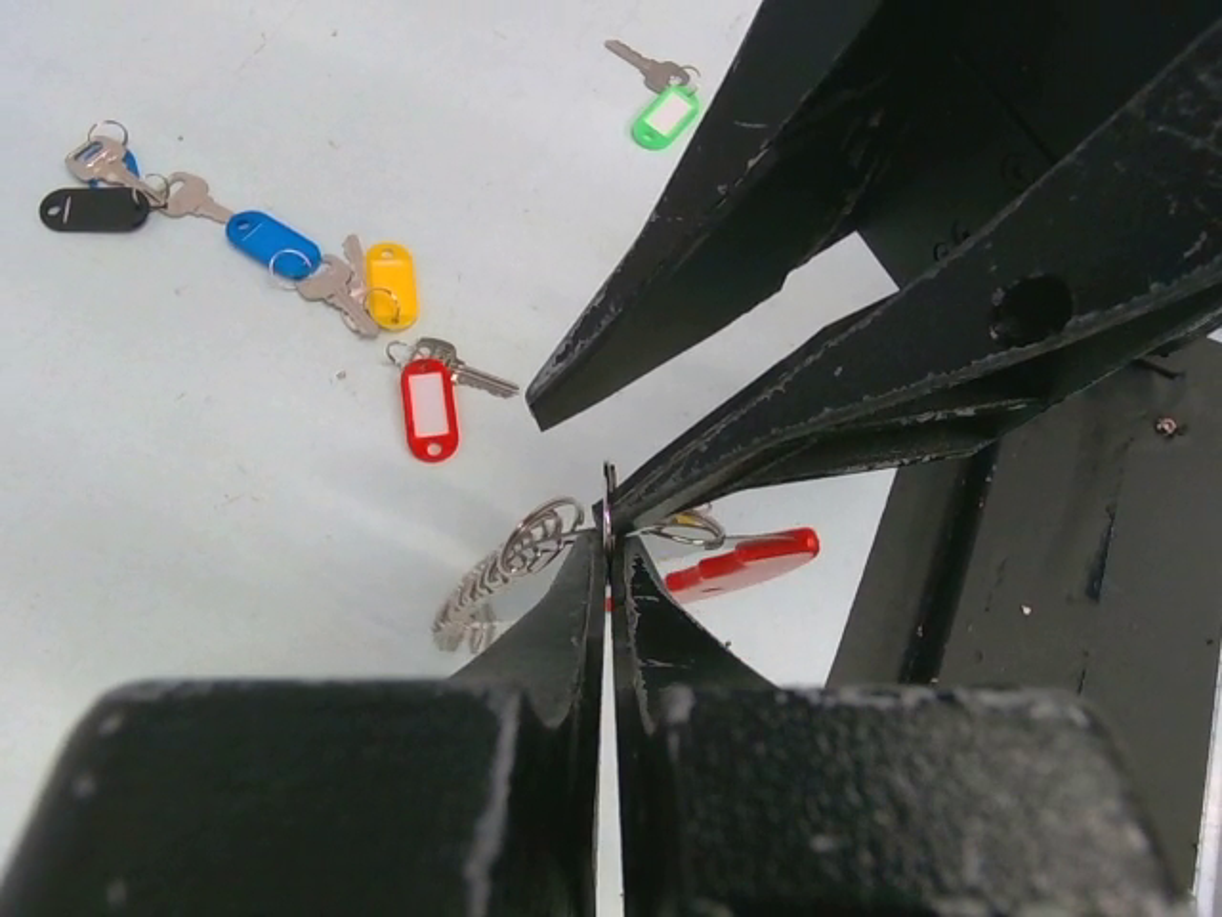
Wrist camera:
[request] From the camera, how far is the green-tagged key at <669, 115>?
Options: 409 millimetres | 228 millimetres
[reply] 409 millimetres
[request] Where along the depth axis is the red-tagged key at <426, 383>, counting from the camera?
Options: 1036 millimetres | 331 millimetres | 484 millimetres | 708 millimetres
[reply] 331 millimetres
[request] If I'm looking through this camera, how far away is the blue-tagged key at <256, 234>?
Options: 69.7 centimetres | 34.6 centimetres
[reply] 34.6 centimetres
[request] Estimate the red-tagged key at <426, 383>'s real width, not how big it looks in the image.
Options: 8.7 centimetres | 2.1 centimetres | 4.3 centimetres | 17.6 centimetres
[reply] 2.1 centimetres
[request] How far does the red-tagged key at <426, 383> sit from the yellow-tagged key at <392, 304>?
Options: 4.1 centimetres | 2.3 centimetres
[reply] 4.1 centimetres
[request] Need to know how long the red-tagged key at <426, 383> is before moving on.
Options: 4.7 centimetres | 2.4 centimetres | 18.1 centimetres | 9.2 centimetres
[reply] 4.7 centimetres
